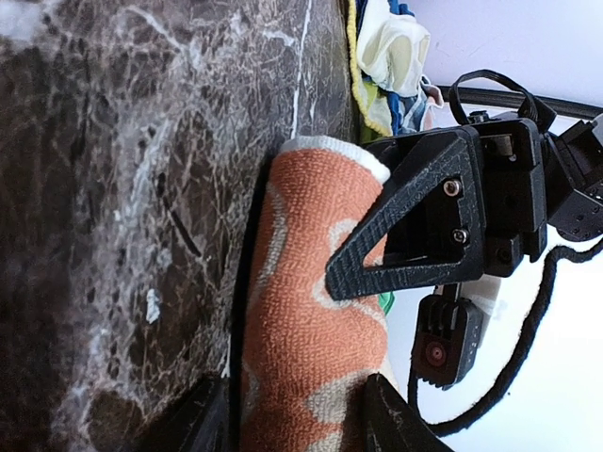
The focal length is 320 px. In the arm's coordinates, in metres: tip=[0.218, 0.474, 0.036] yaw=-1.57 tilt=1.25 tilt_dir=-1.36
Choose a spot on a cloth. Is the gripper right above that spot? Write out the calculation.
Cloth: pixel (313, 348)
Spot straight below the gripper: (293, 390)
Offset right in the image ≈ 0.002 m
Offset up in the image ≈ 0.017 m
Image right, in the arm's axes = (cos(yaw), sin(yaw)) = (cos(-1.57), sin(-1.57)) = (0.001, -1.000)
Image up, in the arm's axes = (-sin(yaw), cos(yaw)) = (1.000, 0.001)
Move = offset right × image right + offset up × image up = 0.002 × (0.001, -1.000) + 0.017 × (1.000, 0.001) = (0.017, -0.002) m
Goal = tip + move = (0.218, 0.474) + (0.017, -0.002) = (0.235, 0.472) m
Distance to move = √(0.017² + (-0.002)²) = 0.017 m
Lined up (within 0.02 m)? 0.017 < 0.02, so yes
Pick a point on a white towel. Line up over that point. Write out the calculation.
White towel: pixel (392, 46)
Spot straight below the gripper: (293, 390)
Offset right in the image ≈ 0.242 m
Offset up in the image ≈ 0.175 m
Image right, in the arm's axes = (cos(yaw), sin(yaw)) = (cos(-1.57), sin(-1.57)) = (0.001, -1.000)
Image up, in the arm's axes = (-sin(yaw), cos(yaw)) = (1.000, 0.001)
Move = offset right × image right + offset up × image up = 0.242 × (0.001, -1.000) + 0.175 × (1.000, 0.001) = (0.175, -0.242) m
Goal = tip + move = (0.218, 0.474) + (0.175, -0.242) = (0.393, 0.232) m
Distance to move = √(0.175² + (-0.242)²) = 0.299 m
Lined up before moving (within 0.02 m)? 0.299 ≥ 0.02, so no
